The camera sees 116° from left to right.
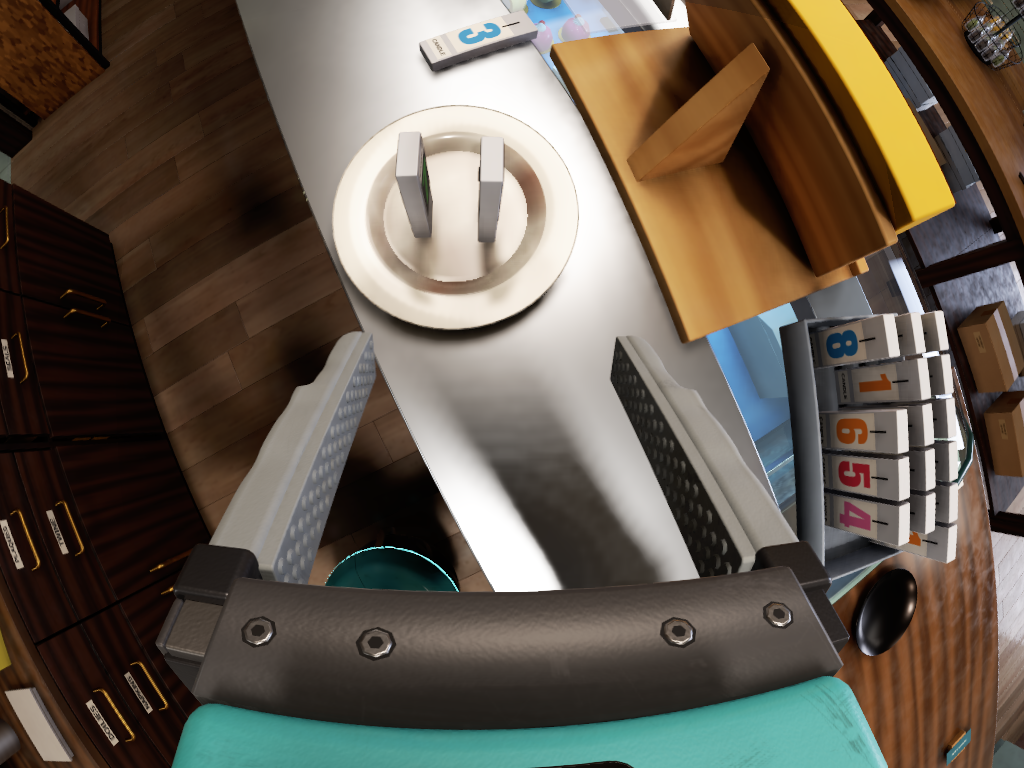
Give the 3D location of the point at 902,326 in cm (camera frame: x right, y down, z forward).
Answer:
(26.5, -3.9, 26.9)

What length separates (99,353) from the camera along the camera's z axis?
1146 millimetres

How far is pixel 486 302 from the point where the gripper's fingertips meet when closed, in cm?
16.2

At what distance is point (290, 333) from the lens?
1.488 m

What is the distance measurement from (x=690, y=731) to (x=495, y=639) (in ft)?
0.082

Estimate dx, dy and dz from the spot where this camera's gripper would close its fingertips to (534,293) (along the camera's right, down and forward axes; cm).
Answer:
(2.0, -5.0, 15.7)

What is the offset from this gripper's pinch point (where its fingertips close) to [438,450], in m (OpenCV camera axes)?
(-0.043, 0.053, 0.162)

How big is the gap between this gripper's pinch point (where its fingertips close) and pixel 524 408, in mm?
170

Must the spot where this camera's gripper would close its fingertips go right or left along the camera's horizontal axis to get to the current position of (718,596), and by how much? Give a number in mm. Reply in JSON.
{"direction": "right", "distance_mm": 34}

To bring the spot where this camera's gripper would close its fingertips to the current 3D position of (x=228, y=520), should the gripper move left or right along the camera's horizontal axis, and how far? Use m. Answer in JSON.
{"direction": "left", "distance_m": 0.046}

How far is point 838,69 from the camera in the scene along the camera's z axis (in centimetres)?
16.2

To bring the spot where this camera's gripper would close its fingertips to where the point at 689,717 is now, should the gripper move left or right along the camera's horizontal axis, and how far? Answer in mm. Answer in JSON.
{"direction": "right", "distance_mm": 25}

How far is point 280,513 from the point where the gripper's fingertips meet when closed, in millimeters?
97

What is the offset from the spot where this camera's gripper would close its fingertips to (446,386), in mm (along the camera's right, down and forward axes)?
(-38, 11, 165)

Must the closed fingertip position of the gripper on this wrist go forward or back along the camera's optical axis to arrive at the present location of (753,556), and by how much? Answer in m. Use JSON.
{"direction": "back", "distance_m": 0.088}

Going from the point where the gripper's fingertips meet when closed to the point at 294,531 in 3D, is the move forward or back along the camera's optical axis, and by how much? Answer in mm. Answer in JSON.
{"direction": "back", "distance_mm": 84}

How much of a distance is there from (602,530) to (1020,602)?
3.464 meters

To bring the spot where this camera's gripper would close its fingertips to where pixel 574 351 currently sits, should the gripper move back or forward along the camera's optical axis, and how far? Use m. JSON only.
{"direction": "forward", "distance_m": 0.173}

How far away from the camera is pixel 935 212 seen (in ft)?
0.511

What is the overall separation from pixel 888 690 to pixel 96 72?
3.366 meters
